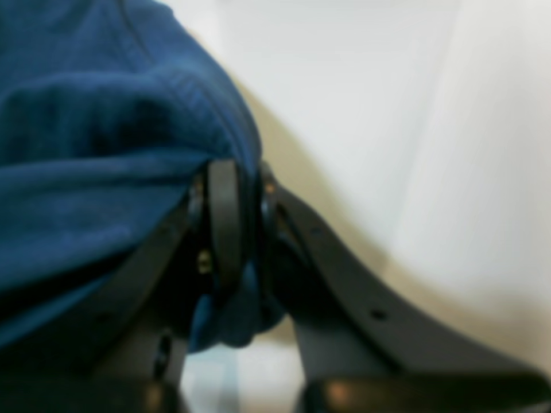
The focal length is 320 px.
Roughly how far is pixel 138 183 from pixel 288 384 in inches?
4.74

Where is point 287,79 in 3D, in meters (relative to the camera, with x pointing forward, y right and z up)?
(0.160, 0.005, 0.064)

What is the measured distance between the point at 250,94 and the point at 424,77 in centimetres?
9.8

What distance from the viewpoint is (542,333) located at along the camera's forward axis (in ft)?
0.651

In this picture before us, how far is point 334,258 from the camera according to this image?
75 mm

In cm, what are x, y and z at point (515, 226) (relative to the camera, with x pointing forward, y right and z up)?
(19.4, 13.7, -1.2)

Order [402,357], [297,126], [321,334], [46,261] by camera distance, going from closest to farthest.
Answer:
[402,357]
[321,334]
[46,261]
[297,126]

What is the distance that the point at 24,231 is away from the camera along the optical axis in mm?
120

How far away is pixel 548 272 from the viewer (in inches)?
7.86

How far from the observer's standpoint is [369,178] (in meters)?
0.171

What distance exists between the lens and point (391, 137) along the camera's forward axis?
17.4cm

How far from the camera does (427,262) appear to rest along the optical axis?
7.03 inches

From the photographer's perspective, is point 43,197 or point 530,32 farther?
point 530,32

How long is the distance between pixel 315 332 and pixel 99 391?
0.051 m

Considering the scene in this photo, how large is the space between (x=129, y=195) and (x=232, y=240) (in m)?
0.062

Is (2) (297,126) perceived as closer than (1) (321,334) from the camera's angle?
No

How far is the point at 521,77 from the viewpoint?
0.198 metres
